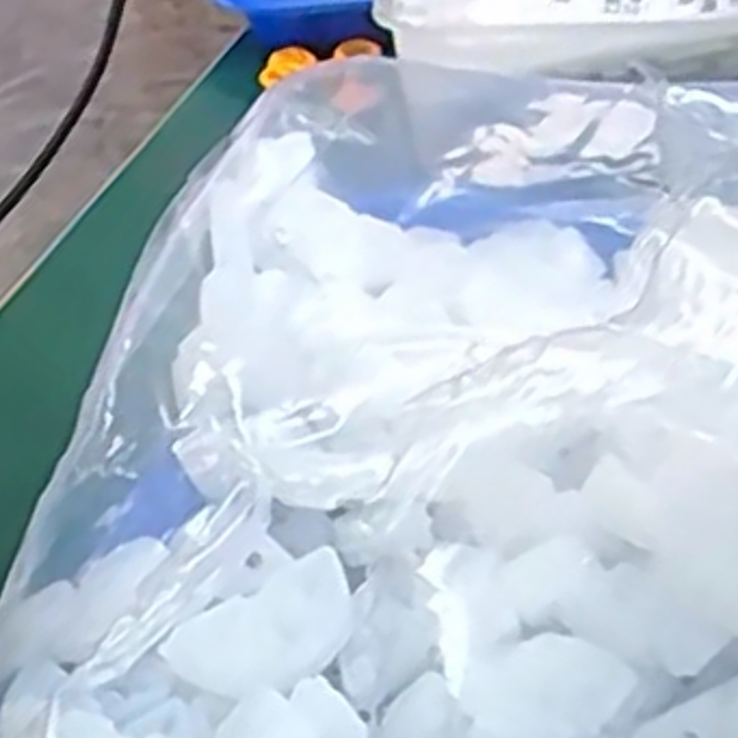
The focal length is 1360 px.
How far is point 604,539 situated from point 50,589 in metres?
0.10

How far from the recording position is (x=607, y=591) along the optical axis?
261 mm

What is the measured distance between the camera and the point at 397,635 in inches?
10.41

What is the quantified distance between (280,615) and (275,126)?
0.470ft

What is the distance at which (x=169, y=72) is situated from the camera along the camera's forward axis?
7.695 feet

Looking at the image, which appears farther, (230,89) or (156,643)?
(230,89)

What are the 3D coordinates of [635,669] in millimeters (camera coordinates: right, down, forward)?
(48, 54, 254)

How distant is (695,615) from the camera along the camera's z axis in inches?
10.04

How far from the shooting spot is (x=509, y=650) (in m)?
0.26

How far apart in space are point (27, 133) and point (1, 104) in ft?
0.54

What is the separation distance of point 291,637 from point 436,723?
0.03 m

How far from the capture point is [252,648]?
0.26 m

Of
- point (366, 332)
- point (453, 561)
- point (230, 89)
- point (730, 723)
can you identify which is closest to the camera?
point (730, 723)

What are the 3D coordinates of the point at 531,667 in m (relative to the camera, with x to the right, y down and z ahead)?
(0.029, 0.054, 0.256)

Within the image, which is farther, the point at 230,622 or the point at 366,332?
the point at 366,332

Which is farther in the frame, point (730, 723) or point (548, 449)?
point (548, 449)

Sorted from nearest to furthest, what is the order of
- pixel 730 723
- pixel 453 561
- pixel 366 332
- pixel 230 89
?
1. pixel 730 723
2. pixel 453 561
3. pixel 366 332
4. pixel 230 89

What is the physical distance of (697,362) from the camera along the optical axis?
0.27 meters

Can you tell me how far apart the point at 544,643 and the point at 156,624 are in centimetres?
7.2

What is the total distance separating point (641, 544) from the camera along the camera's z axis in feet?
0.86

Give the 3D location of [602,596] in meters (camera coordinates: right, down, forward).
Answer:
(0.043, 0.042, 0.261)

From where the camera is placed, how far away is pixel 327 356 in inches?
11.39

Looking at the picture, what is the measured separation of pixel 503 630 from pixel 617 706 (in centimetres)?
2.4
